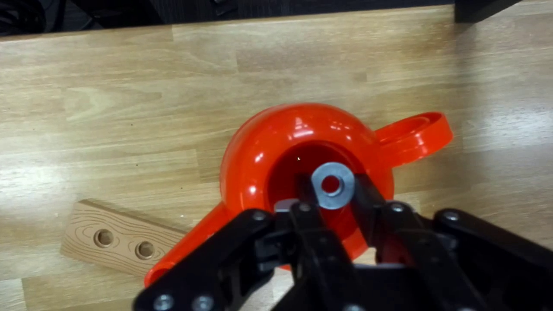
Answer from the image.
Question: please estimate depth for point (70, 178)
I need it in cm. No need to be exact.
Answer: 23

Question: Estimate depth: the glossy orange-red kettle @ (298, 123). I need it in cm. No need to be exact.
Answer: 15

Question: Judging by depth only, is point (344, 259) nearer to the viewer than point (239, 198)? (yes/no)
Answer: Yes

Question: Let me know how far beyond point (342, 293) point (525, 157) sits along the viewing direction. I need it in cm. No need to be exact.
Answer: 19

